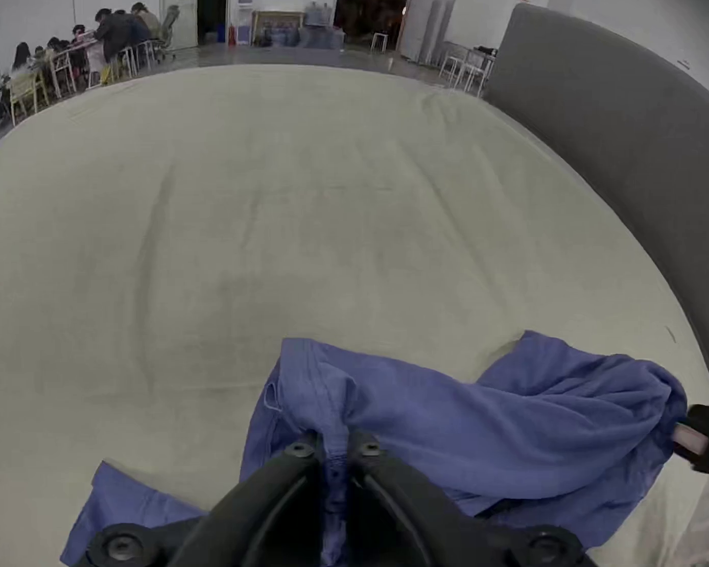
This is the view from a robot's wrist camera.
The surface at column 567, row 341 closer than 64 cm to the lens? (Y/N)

Y

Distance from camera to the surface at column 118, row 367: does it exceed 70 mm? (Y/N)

Y

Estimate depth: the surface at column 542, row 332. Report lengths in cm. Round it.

27 cm

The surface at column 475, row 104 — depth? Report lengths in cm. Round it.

89 cm

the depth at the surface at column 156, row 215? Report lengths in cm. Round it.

26 cm

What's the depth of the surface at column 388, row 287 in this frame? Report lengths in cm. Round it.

26 cm

